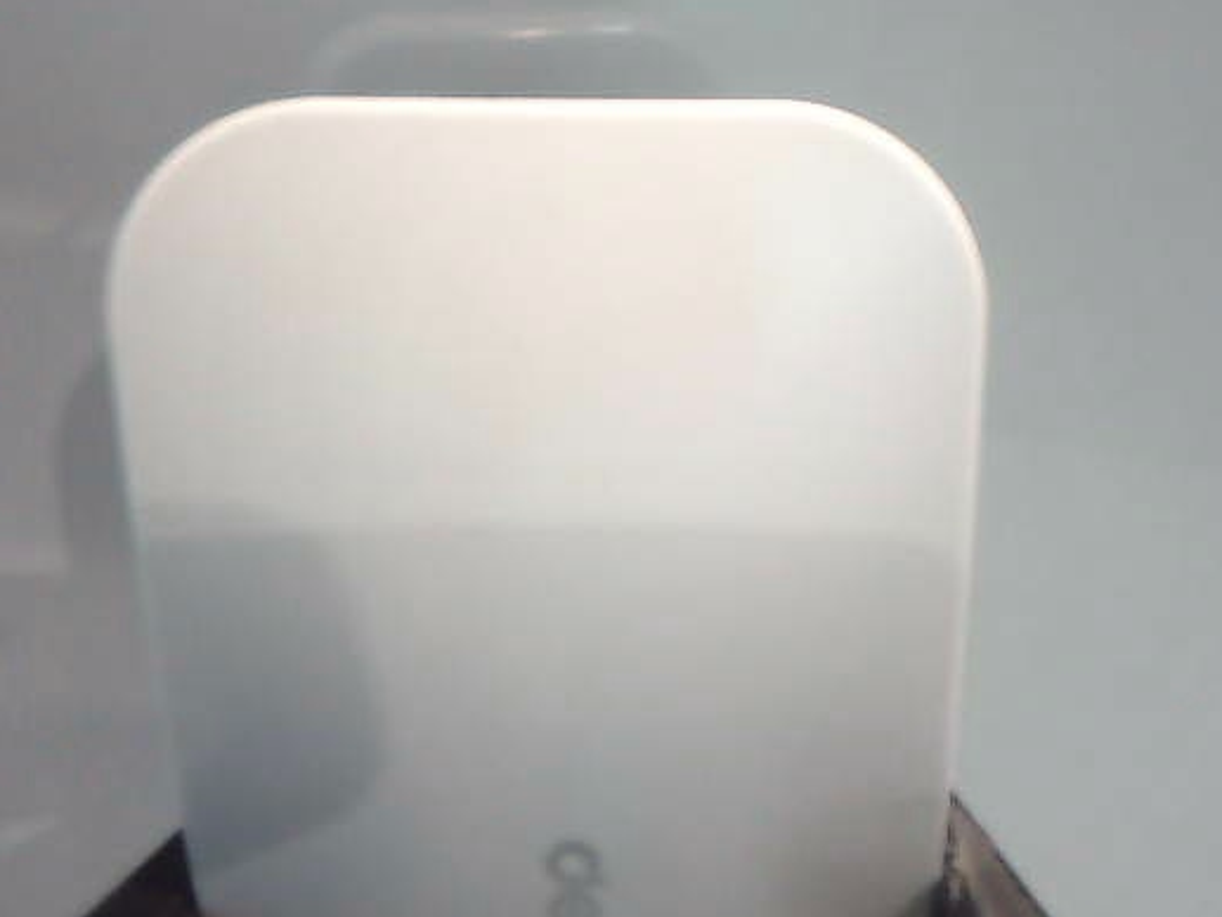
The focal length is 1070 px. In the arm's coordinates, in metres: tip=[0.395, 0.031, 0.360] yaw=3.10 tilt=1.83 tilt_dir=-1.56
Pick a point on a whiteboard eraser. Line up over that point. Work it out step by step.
Whiteboard eraser: pixel (551, 528)
Where the gripper would land: (591, 823)
Error right in the image ≈ -0.008 m
Error up in the image ≈ 0.000 m
Image right, in the arm's axes = (cos(yaw), sin(yaw)) = (cos(3.10), sin(3.10)) = (-0.999, 0.042)
Image up, in the arm's axes = (-sin(yaw), cos(yaw)) = (-0.042, -0.999)
Move = error right × image right + error up × image up = -0.008 × (-0.999, 0.042) + 0.000 × (-0.042, -0.999) = (0.008, 0.000) m
Target = tip + move = (0.395, 0.031) + (0.008, 0.000) = (0.403, 0.031) m
Distance to move = √(0.008² + 0.000²) = 0.008 m
Lined up before the move (within 0.02 m)? 0.008 < 0.02, so yes
